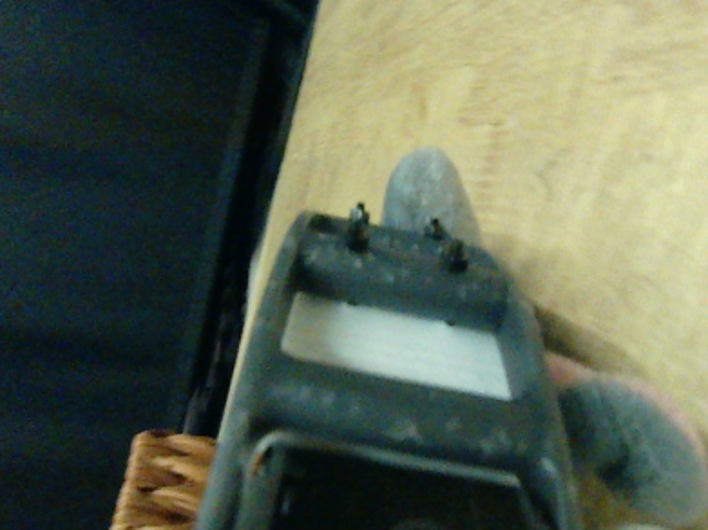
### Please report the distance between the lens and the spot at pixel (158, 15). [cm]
It's roughly 49.1 cm from the lens.

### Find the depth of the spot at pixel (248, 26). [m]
0.517 m.

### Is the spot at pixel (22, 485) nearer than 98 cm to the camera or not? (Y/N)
Y.

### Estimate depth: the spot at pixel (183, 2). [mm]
It's roughly 497 mm from the lens.

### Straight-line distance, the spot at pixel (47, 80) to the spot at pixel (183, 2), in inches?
I get 5.5 in.

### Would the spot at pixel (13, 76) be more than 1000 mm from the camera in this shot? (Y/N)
N.

